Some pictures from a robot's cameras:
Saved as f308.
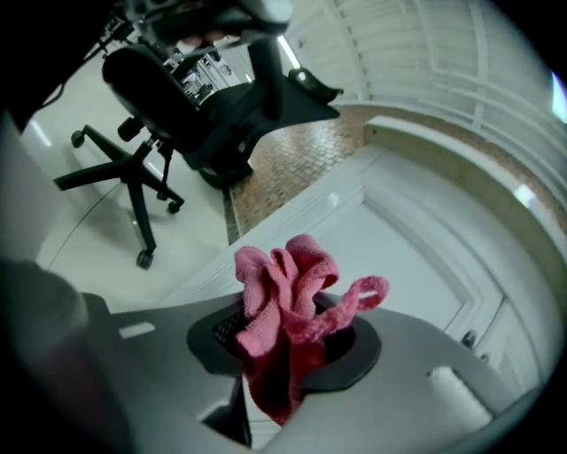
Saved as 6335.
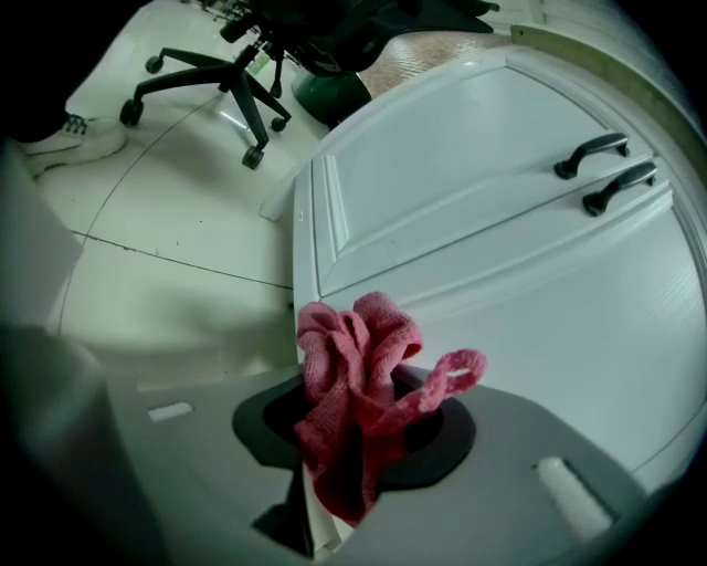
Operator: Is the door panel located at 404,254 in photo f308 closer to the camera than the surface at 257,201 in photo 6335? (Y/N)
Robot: Y
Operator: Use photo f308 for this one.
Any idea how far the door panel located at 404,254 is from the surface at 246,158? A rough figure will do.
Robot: 54 cm
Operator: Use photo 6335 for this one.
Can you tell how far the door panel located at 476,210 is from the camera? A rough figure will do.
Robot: 11 cm
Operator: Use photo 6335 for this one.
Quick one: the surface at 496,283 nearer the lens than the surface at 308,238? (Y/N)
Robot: Y
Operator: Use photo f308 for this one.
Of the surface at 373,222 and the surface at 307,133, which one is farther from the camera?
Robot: the surface at 307,133
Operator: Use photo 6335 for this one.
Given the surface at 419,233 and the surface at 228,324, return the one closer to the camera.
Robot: the surface at 419,233
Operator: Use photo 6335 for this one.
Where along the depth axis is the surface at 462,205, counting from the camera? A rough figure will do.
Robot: 12 cm
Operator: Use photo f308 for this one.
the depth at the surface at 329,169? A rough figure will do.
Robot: 100 cm
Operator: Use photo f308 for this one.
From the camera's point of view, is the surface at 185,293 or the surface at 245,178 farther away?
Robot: the surface at 245,178
